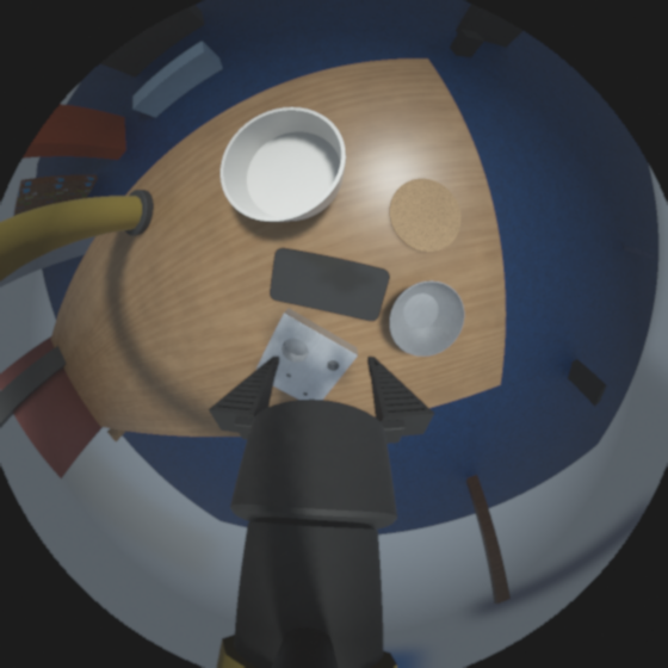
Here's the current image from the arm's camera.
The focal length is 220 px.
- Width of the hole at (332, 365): 0.02 meters
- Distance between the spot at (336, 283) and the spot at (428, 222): 0.15 meters
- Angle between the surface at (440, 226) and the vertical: 90°
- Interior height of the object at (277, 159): 0.06 meters
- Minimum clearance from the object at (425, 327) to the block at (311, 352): 0.06 meters
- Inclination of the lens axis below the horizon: 65°
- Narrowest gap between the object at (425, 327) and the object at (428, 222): 0.05 meters
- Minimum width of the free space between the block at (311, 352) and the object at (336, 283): 0.01 meters
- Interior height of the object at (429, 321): 0.04 meters
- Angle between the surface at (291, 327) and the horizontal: 1°
